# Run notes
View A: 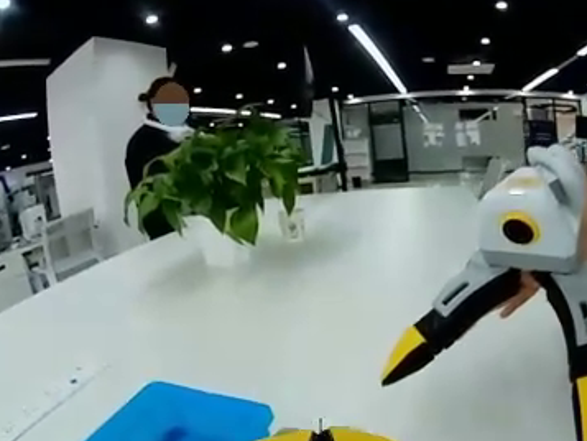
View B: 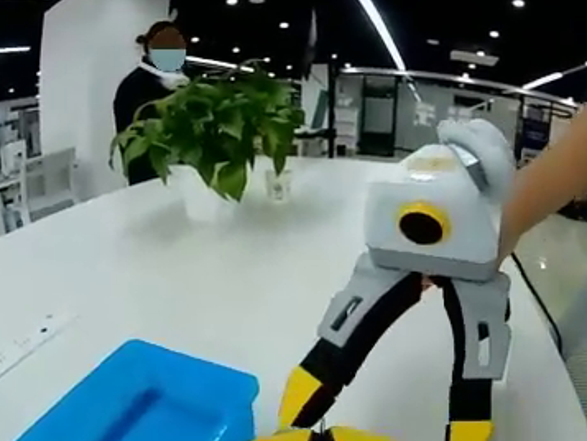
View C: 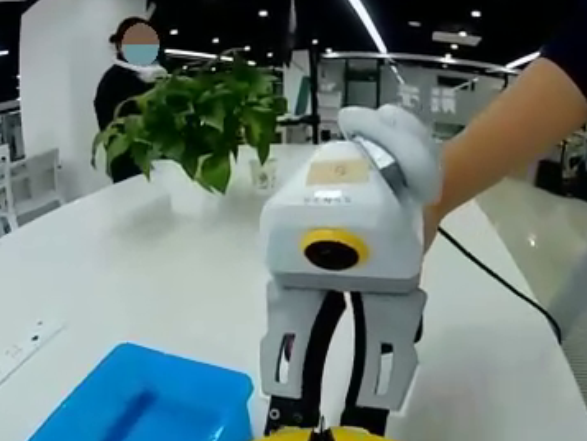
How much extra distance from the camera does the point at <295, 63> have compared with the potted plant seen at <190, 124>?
1.49 m
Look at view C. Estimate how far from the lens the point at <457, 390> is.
0.24 m
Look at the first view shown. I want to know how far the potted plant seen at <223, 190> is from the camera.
0.65 m
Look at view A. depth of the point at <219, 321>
0.48 m
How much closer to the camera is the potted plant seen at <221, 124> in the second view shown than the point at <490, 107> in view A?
4.43 m
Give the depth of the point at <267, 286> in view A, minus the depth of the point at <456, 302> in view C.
0.22 m
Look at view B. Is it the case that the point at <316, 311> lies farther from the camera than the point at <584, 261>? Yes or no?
No
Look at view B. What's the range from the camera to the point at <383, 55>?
5.20 m
